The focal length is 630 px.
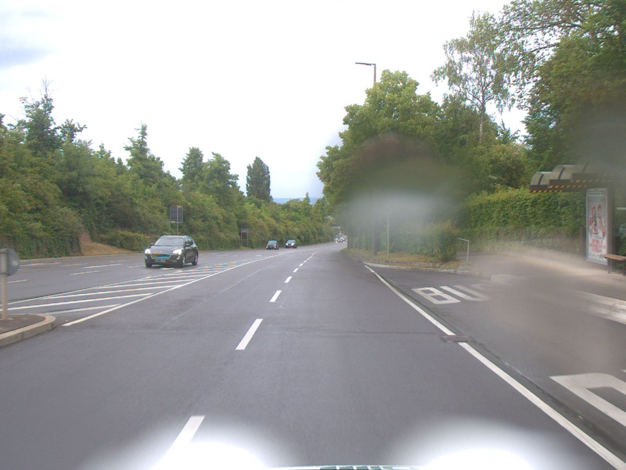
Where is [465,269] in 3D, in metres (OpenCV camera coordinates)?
(5.35, 1.16, 21.97)

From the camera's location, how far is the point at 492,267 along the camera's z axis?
859 inches

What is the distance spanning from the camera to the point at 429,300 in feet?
48.8

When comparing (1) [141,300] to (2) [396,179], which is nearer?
(1) [141,300]

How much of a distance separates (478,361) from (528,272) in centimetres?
1206

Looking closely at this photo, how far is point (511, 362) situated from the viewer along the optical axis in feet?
24.7

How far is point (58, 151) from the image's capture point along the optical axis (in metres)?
43.1

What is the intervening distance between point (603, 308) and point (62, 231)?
3446 centimetres

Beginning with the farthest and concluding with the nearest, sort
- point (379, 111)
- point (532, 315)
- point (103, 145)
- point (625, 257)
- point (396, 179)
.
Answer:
point (103, 145), point (379, 111), point (396, 179), point (625, 257), point (532, 315)

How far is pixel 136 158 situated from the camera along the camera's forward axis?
6496 cm

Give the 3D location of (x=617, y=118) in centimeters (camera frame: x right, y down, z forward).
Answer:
(710, -259, 1442)

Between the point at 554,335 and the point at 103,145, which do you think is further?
the point at 103,145

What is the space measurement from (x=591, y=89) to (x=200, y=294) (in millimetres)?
10893

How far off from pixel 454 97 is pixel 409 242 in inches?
591

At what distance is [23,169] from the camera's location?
40060mm

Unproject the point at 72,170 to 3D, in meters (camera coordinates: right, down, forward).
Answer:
(-17.02, -4.32, 45.44)

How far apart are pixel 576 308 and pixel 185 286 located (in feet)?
37.1

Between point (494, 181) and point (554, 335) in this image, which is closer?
point (554, 335)

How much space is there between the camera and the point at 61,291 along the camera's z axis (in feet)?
55.4

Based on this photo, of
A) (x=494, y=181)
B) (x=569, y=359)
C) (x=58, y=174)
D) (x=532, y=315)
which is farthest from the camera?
(x=58, y=174)

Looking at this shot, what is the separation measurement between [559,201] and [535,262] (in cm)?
222

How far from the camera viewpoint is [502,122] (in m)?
50.3

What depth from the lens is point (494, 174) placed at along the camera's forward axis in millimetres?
39332
